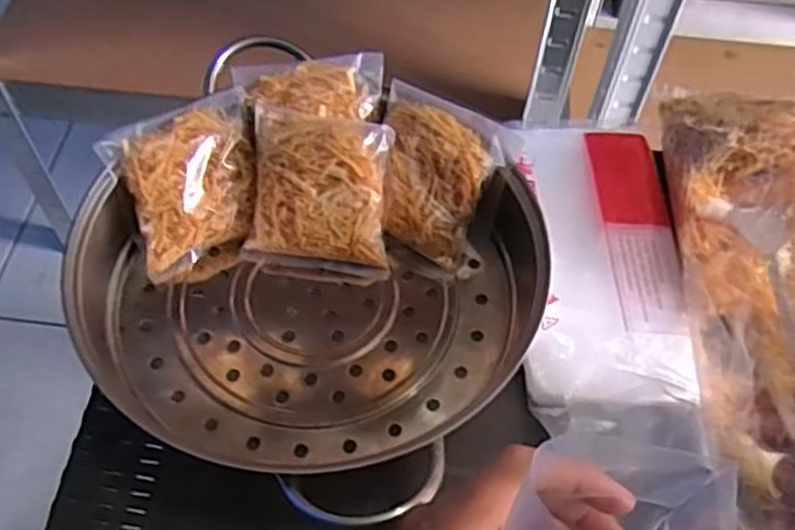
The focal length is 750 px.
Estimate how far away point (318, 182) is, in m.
0.452
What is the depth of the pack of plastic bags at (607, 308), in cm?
46.0
